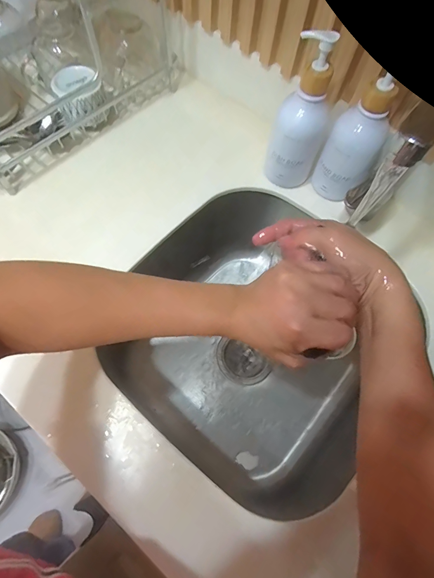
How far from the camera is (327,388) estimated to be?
589mm

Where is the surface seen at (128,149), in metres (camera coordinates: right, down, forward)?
(-0.157, -0.249, 0.583)

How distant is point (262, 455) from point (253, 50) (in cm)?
65.4

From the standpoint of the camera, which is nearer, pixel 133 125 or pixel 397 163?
pixel 397 163

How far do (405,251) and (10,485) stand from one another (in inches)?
48.80

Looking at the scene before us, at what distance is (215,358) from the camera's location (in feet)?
2.05

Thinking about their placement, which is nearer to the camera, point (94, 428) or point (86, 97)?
point (94, 428)

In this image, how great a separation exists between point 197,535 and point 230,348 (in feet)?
1.08

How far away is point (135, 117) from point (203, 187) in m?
0.17

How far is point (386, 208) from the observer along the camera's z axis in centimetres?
51.9

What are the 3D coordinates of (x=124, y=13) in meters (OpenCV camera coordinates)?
(-0.142, -0.424, 0.503)

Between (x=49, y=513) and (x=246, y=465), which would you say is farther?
(x=49, y=513)

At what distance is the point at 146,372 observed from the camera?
584 millimetres

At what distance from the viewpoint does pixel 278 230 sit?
0.33m

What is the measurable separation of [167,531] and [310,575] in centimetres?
14.8

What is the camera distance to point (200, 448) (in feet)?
1.76

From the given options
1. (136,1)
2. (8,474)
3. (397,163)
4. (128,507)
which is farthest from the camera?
(8,474)

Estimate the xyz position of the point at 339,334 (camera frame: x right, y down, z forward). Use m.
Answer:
(0.095, 0.035, 0.253)

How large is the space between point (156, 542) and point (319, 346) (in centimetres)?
27.3

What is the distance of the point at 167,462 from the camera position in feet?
1.23

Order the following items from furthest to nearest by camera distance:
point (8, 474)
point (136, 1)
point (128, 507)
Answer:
point (8, 474) → point (136, 1) → point (128, 507)

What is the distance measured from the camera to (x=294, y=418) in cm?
57.6

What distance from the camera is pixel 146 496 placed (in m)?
0.35
